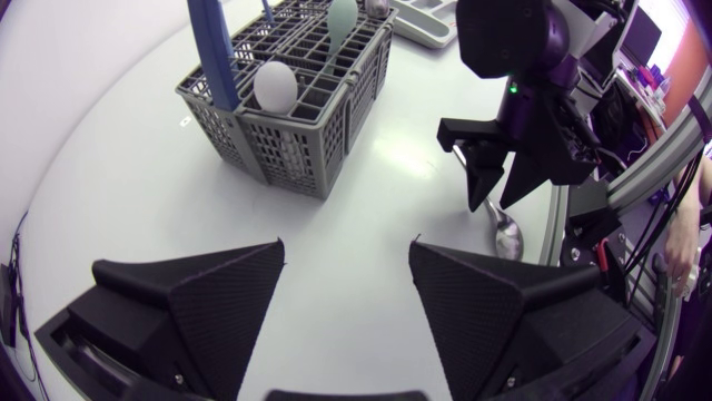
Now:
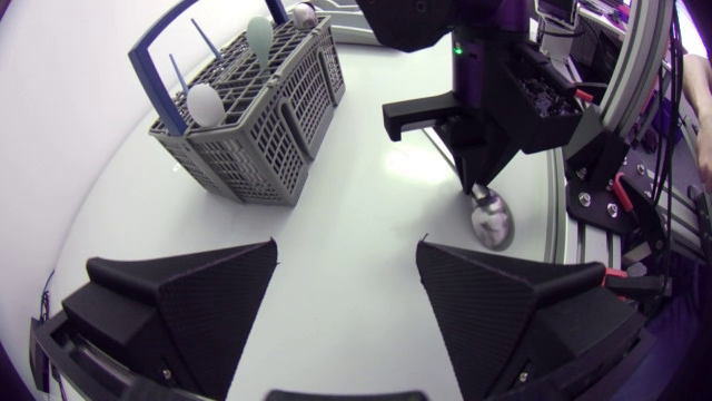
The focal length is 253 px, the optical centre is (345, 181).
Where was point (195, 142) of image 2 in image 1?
[245, 121]
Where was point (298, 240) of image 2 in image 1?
[327, 236]
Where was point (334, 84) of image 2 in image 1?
[380, 77]
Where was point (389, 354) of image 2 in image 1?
[401, 354]
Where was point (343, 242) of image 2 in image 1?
[372, 246]
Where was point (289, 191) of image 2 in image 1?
[328, 186]
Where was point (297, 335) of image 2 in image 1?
[318, 330]
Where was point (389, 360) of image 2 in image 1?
[400, 358]
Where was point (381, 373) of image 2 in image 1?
[391, 369]
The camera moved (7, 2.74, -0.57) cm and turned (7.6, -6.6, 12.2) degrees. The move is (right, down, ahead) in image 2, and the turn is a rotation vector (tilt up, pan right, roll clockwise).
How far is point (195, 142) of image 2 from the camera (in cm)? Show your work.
Same point in image 1: (245, 121)
Lens distortion: too large to triangulate
Estimated depth ≈ 18.6 cm
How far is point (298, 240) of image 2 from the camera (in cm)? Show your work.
Same point in image 1: (327, 236)
Lens distortion: small
Without the rotation = (327, 236) rotated by (-7.6, 6.6, -12.2) degrees = (372, 272)
Disparity in x = 372 − 298 = 74 px
Pixels from centre = 372 − 345 = 27 px
Depth = (focal length × move right − pixels from centre × move ahead) / disparity = (253 × 7 − 27 × (-0.57)) / 74 = (1771 − (-15.39)) / 74 = 1786.39 / 74 = 24.1 cm
